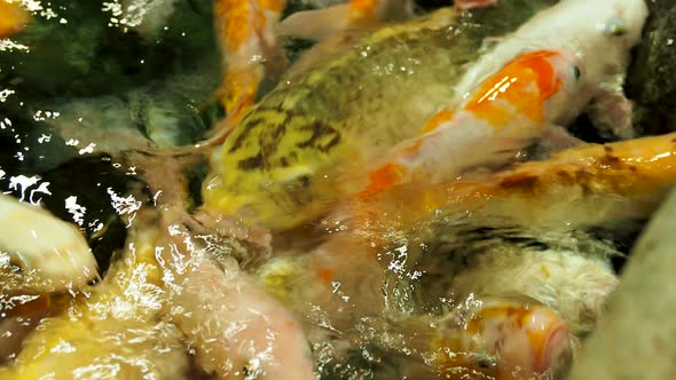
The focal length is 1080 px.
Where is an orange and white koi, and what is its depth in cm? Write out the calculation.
Position in the image: (487, 121)
Endpoints: (368, 188), (576, 66)
Apparent size = sqrt((576 - 368)^2 + (188 - 66)^2) = 241 px
Actual size: about 25.0 cm
Depth = focal length * actual size / apparent size = 1080 * 25.0 / 241 = 112.0 cm
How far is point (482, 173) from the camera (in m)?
1.093
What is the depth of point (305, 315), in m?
0.990
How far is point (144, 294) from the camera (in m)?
0.991
